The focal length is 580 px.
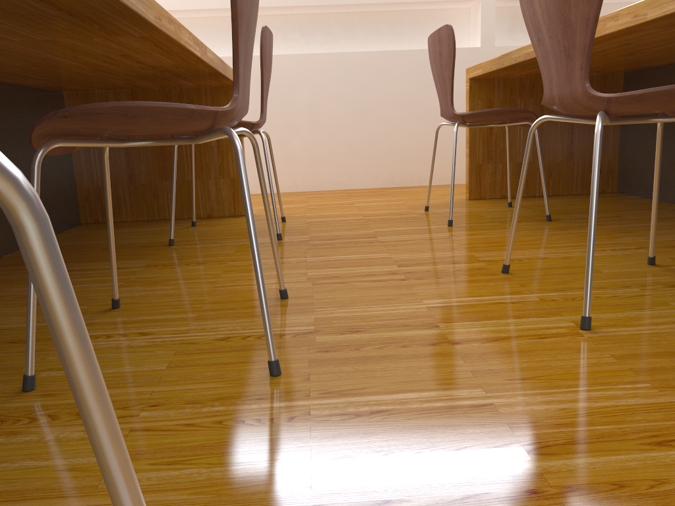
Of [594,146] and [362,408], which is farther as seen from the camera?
[594,146]

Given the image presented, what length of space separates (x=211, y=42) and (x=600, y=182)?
234 cm

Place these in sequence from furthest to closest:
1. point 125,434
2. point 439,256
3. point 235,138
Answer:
1. point 439,256
2. point 235,138
3. point 125,434

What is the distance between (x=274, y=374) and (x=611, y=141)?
2455 mm

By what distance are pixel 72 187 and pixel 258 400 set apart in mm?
2022

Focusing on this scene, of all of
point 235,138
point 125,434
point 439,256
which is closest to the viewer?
point 125,434

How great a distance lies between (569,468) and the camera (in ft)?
1.99

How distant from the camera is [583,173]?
279cm

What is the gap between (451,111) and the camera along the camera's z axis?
6.99ft

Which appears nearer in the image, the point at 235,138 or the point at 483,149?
the point at 235,138

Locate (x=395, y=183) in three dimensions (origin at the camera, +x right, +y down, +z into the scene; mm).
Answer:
(354, -422, 3546)

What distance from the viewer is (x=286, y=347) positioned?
98 cm

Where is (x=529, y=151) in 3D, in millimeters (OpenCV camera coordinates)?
(426, -224, 1296)

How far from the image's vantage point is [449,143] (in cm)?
352

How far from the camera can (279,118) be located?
11.3 ft

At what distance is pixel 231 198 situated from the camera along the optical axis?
2560mm

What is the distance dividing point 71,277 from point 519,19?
3.13 meters

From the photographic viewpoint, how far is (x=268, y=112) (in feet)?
11.2

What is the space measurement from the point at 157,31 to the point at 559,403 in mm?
975

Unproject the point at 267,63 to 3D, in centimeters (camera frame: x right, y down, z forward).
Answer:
(-23, -63, 194)

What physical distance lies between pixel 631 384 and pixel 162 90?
2188 millimetres

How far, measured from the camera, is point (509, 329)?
1.02 m

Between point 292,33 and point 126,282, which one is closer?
point 126,282
